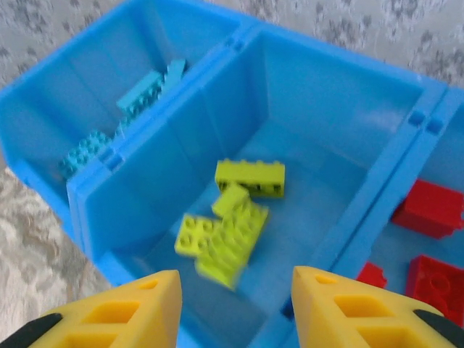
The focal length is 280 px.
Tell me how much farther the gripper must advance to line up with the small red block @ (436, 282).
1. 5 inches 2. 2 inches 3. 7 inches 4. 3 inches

4

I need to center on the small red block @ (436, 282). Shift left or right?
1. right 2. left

1

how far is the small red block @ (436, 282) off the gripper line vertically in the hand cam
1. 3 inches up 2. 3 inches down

2

